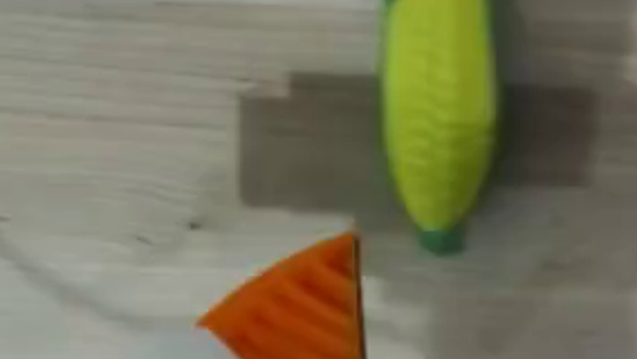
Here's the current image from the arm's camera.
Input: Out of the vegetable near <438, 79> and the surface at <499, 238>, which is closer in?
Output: The vegetable near <438, 79>
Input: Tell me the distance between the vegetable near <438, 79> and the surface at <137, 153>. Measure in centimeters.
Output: Approximately 10.7 centimeters
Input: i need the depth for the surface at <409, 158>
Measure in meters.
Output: Approximately 0.239 meters
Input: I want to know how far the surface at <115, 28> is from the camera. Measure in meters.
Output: Approximately 0.263 meters
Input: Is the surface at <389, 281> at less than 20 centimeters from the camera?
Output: No
